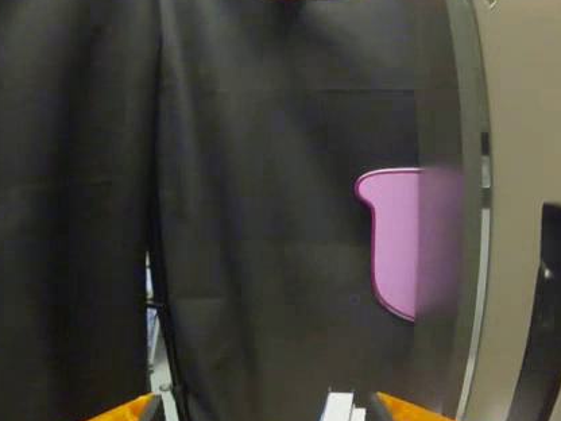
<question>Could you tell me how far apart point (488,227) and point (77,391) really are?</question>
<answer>Approx. 0.513 meters</answer>
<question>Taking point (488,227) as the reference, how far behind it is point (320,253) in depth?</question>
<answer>Approx. 0.402 meters</answer>
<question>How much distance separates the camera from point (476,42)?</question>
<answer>Approx. 0.289 meters</answer>
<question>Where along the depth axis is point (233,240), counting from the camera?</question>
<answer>Approx. 0.722 meters</answer>
